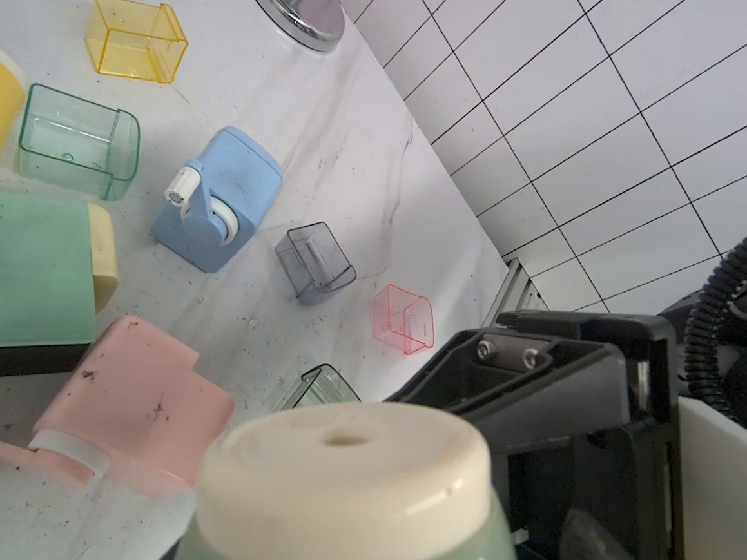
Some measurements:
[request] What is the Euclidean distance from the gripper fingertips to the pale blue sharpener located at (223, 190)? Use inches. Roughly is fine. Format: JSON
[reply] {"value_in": 9}
